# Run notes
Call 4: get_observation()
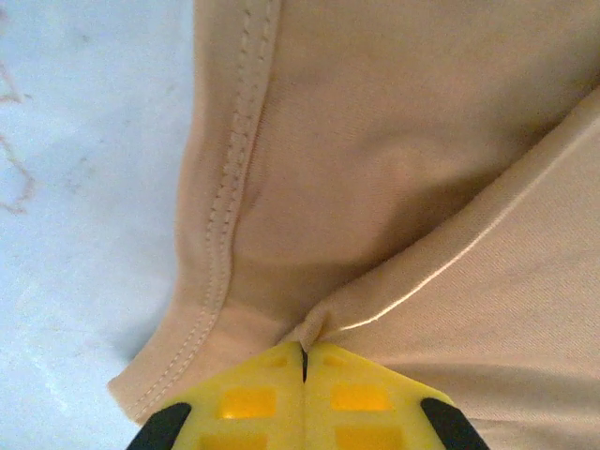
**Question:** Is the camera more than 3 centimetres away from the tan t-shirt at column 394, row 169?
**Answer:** Yes

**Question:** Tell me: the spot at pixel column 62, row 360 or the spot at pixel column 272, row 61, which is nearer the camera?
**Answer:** The spot at pixel column 272, row 61

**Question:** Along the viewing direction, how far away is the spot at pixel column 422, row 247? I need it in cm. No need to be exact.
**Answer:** Approx. 9 centimetres

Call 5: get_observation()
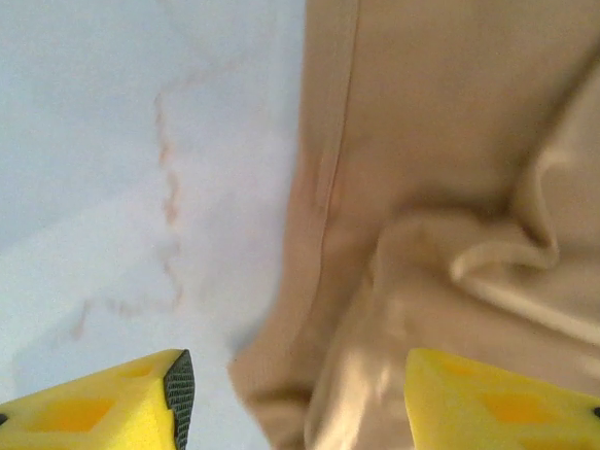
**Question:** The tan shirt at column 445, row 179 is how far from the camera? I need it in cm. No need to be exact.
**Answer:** Approx. 12 centimetres

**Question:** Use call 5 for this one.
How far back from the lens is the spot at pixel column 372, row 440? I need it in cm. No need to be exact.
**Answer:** Approx. 14 centimetres

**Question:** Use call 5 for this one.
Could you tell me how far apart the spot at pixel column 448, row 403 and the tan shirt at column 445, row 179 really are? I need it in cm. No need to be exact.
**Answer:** Approx. 7 centimetres

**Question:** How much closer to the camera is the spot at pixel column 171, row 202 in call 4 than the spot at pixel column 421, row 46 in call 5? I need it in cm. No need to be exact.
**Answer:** 2 centimetres

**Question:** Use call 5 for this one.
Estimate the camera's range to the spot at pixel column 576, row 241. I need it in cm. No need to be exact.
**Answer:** Approx. 11 centimetres

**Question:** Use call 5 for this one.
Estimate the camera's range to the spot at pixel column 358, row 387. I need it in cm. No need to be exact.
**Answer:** Approx. 13 centimetres

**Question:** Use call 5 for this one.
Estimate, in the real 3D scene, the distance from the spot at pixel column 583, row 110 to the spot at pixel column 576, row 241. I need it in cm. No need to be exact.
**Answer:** Approx. 3 centimetres

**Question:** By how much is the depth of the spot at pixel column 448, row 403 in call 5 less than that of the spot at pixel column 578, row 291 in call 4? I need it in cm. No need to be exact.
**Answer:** 2 centimetres

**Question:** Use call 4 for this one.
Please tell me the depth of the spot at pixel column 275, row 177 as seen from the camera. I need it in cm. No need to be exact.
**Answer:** Approx. 8 centimetres

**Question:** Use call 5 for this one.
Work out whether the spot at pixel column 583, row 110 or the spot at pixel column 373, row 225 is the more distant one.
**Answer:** The spot at pixel column 373, row 225

